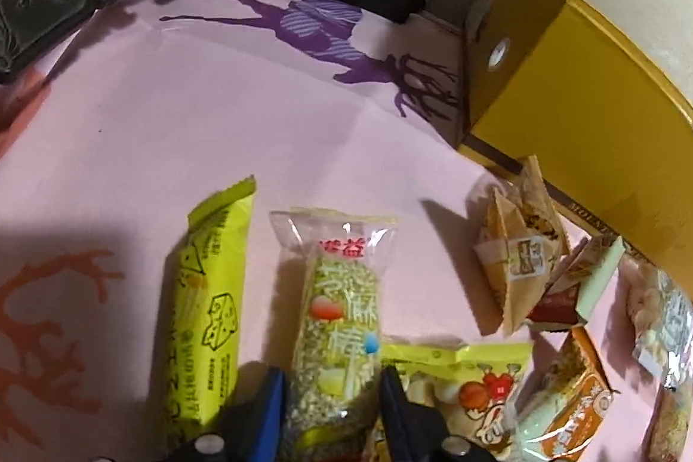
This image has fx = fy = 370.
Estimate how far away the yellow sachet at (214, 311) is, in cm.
12.3
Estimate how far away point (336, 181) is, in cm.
17.1
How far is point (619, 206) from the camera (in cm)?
18.4
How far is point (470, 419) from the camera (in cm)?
12.1
